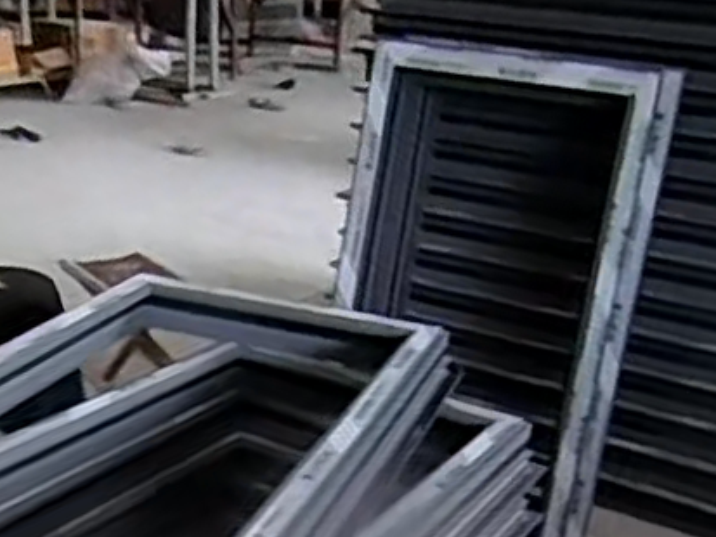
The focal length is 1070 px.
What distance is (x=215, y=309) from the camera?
61.91 inches

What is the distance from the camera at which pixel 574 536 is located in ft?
6.544

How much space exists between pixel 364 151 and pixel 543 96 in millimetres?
370

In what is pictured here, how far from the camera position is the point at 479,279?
2.194 metres

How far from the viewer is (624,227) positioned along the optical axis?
1.939 m

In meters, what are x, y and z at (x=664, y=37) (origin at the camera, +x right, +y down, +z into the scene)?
(0.650, -0.483, 2.327)

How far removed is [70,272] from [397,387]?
1477mm

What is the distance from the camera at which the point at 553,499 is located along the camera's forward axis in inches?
78.22

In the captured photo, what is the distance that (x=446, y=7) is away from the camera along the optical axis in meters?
2.412

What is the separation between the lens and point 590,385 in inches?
78.72

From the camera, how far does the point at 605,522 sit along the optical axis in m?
2.037

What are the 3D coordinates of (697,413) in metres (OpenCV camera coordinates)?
(0.660, 0.284, 2.065)

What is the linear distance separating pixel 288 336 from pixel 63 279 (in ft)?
3.920

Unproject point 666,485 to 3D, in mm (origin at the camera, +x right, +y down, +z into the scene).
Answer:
(598, 424, 2048)

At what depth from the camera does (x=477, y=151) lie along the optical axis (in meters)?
2.113
